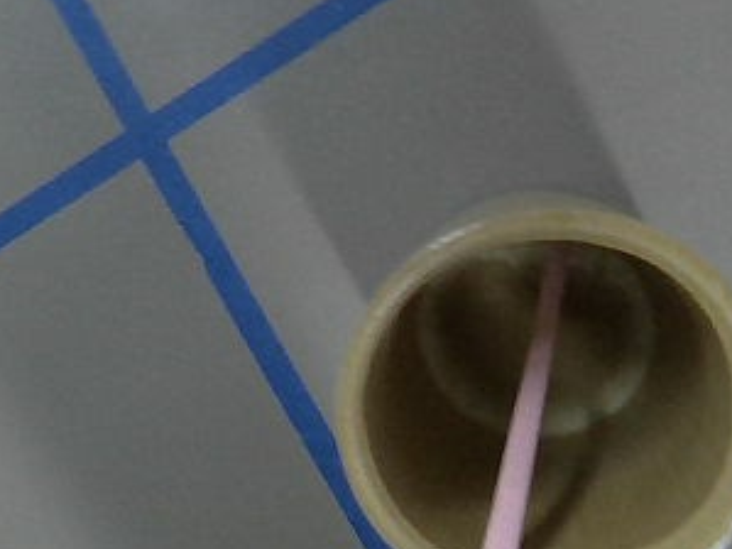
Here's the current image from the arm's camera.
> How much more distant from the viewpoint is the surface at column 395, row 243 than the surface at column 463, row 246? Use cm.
I'd say 12.8 cm.
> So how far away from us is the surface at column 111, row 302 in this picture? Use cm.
I'd estimate 36.4 cm.
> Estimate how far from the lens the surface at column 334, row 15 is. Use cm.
Roughly 34.8 cm from the viewpoint.
